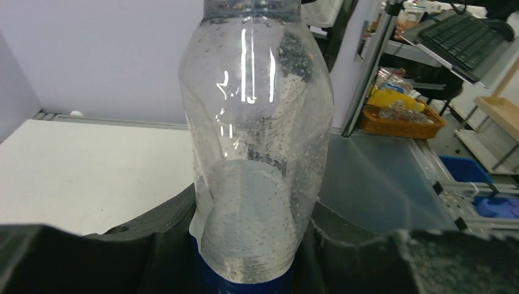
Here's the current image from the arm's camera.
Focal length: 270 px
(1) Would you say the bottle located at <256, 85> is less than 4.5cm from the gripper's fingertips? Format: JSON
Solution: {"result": false}
